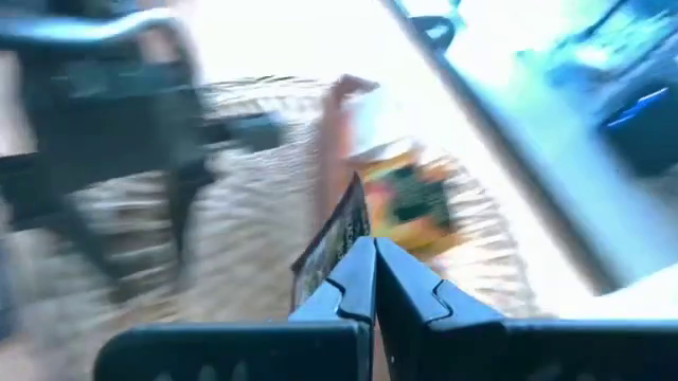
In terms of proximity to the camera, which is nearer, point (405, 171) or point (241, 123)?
point (241, 123)

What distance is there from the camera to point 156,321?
0.20 m

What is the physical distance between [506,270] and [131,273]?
293 millimetres

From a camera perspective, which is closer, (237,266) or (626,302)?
(237,266)

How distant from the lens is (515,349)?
3.6 cm

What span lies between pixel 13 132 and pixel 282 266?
0.688 feet

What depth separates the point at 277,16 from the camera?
1.422 feet

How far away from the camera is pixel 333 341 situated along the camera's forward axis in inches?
1.36

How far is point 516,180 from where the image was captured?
1.283ft

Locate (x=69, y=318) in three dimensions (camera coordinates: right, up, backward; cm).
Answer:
(-15.1, -6.9, -18.6)

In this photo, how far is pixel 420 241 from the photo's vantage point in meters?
0.23

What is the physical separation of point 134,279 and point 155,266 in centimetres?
1.4

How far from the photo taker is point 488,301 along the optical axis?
283mm

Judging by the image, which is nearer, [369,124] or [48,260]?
[48,260]

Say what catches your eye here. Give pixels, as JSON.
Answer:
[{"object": "flat foil tea packet", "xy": [338, 238]}]

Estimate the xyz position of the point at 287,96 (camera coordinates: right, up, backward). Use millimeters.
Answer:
(-59, 95, -346)

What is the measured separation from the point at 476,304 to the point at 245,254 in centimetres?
19.8

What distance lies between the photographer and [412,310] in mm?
66
